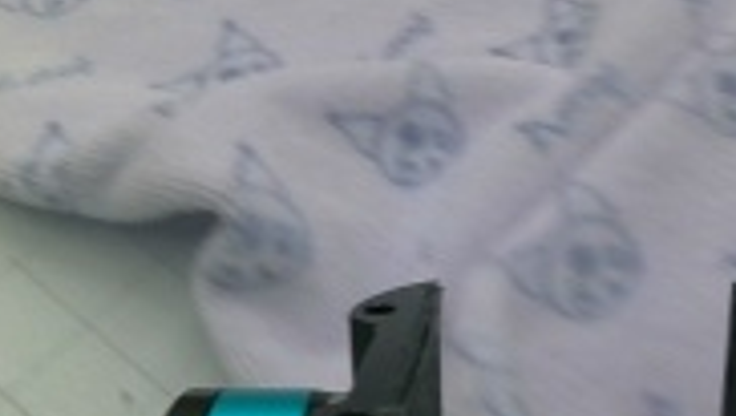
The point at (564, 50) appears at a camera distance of 8 inches.
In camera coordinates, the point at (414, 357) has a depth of 3 inches.
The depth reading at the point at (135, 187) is 8 inches.
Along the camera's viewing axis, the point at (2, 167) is 8 inches out.
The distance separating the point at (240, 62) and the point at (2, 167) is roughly 2 inches.
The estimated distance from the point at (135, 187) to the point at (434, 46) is 3 inches.
